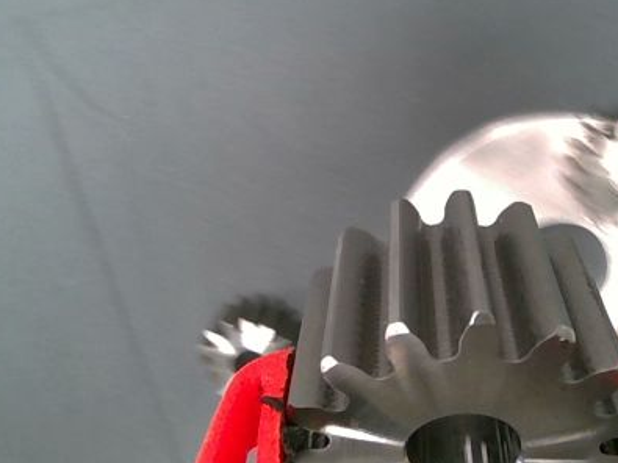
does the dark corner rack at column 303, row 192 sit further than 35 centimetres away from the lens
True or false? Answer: can't see any dark corner rack
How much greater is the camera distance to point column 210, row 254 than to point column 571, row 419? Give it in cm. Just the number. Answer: 20
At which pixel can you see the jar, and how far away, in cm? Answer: jar not found
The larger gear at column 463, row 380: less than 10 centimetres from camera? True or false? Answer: true
